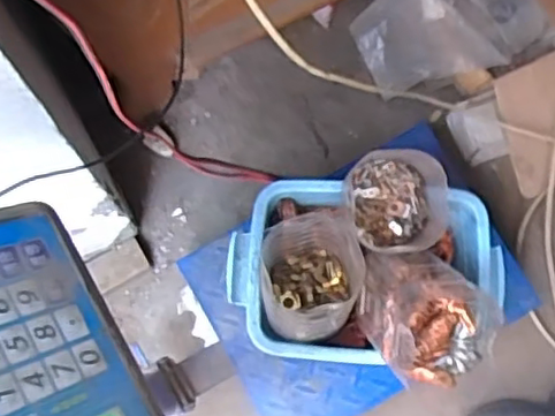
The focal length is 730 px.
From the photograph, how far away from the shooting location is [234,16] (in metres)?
0.912

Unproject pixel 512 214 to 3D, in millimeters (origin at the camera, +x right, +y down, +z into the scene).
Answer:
(350, 10, 1087)

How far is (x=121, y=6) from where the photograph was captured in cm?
78.6

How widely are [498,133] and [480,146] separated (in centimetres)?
3.0

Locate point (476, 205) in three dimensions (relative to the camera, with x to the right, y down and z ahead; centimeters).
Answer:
(22.1, -0.2, 81.5)

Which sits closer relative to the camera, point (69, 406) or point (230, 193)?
point (69, 406)

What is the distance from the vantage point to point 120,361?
1.389 ft

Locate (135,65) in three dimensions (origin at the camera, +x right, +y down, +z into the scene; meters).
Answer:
(-0.175, -0.176, 0.912)

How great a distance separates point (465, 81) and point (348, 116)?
172mm

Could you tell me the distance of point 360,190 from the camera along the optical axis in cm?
77.8

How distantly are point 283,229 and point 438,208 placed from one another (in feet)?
0.615

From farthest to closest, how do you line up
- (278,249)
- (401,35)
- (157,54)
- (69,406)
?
(401,35), (157,54), (278,249), (69,406)

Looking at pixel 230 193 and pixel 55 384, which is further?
pixel 230 193

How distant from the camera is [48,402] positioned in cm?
38.7

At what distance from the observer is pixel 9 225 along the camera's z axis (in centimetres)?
42.3

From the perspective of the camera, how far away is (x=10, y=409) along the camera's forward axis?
37.3cm

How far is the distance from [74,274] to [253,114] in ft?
2.179

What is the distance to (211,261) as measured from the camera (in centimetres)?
93.6

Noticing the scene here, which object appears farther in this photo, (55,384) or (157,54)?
(157,54)

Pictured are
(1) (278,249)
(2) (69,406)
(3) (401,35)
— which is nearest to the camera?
(2) (69,406)

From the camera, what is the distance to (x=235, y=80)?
106.5 centimetres

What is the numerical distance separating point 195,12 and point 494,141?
447 millimetres

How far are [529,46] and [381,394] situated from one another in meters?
0.524
